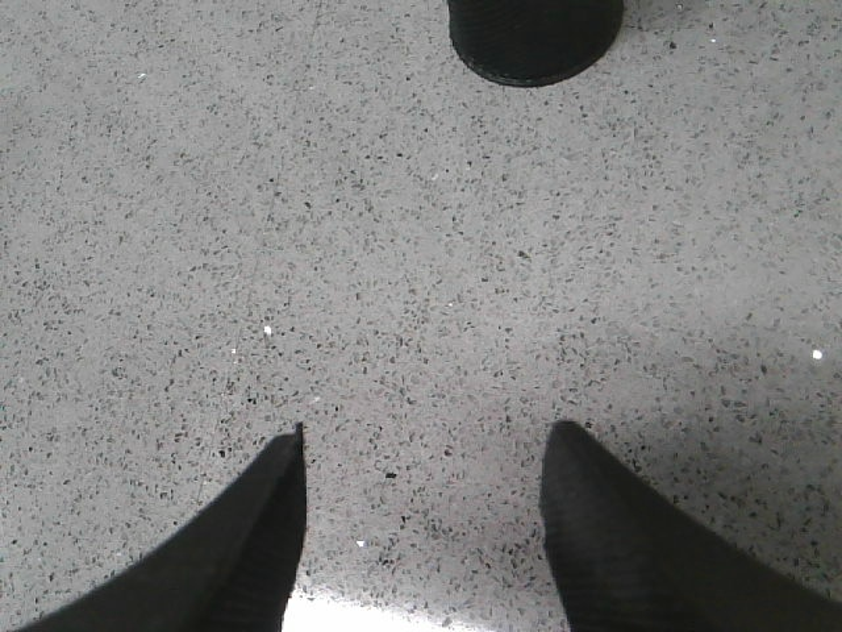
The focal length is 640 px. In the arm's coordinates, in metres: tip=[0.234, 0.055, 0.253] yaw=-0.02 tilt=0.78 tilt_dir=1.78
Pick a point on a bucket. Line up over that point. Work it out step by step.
Bucket: at (536, 40)
Spot straight below the gripper: (513, 523)
Error right in the picture ≈ 0.029 m
Error up in the picture ≈ 0.196 m
Picture right, in the arm's axes = (cos(yaw), sin(yaw)) = (cos(-0.02), sin(-0.02)) = (1.000, -0.020)
Picture up, in the arm's axes = (-sin(yaw), cos(yaw)) = (0.020, 1.000)
Move = error right × picture right + error up × picture up = 0.029 × (1.000, -0.020) + 0.196 × (0.020, 1.000) = (0.033, 0.195) m
Goal = tip + move = (0.234, 0.055) + (0.033, 0.195) = (0.267, 0.250) m
Distance to move = √(0.033² + 0.195²) = 0.198 m
Lined up before moving (within 0.02 m)? 0.198 ≥ 0.02, so no
